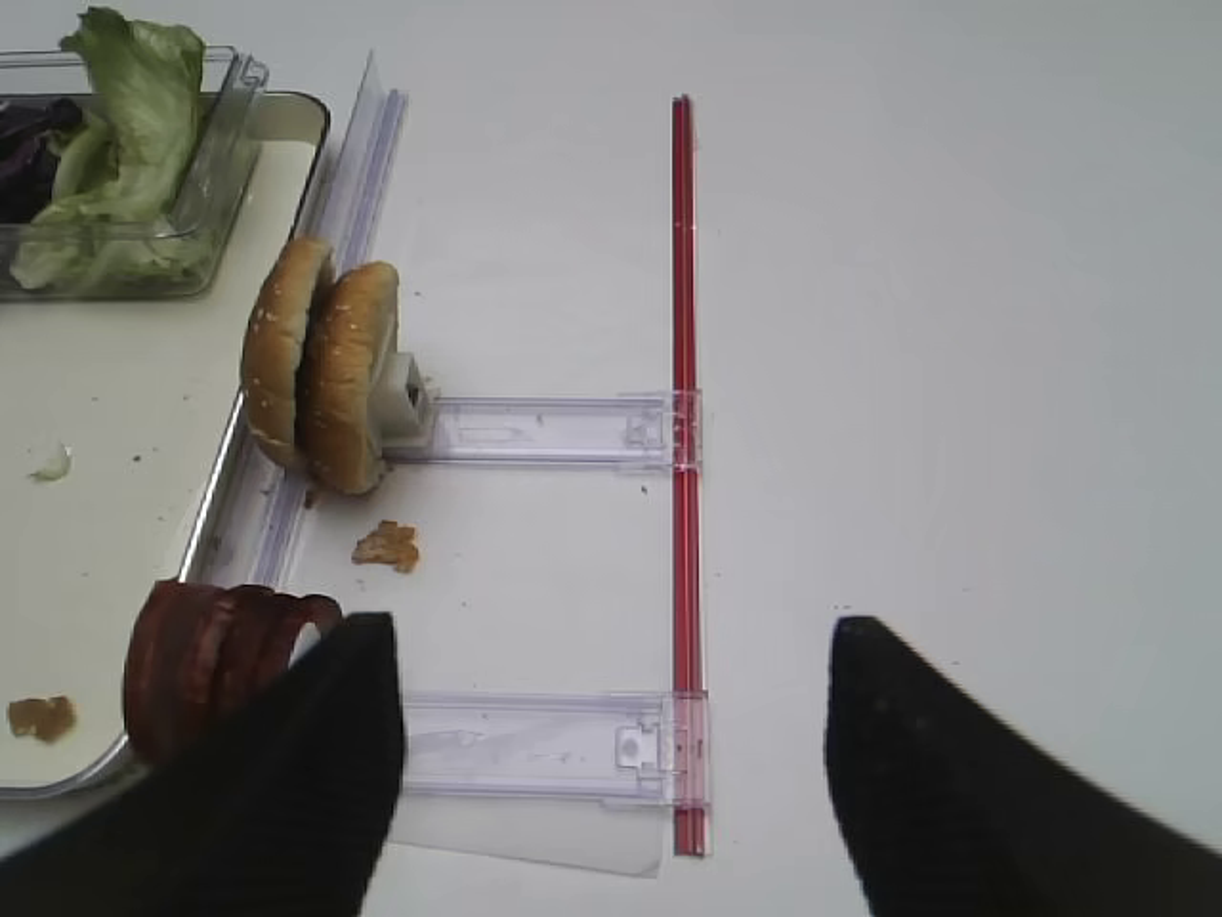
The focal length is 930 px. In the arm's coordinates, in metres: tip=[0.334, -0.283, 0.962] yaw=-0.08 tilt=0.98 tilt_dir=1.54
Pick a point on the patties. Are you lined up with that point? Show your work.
Patties: at (212, 660)
Spot straight below the gripper: (649, 913)
Offset right in the picture: about -0.120 m
Offset up in the picture: about 0.056 m
Picture right, in the arm's axes = (cos(yaw), sin(yaw)) = (cos(-0.08), sin(-0.08)) = (0.997, -0.080)
Picture up, in the arm's axes = (-sin(yaw), cos(yaw)) = (0.080, 0.997)
Move = offset right * picture right + offset up * picture up = -0.120 * (0.997, -0.080) + 0.056 * (0.080, 0.997) = (-0.115, 0.065) m
New position = tip + move = (0.334, -0.283) + (-0.115, 0.065) = (0.219, -0.218) m
Length of the move = sqrt((-0.115)^2 + 0.065^2) = 0.132 m
Lined up (within 0.02 m)? 0.132 >= 0.02, so no
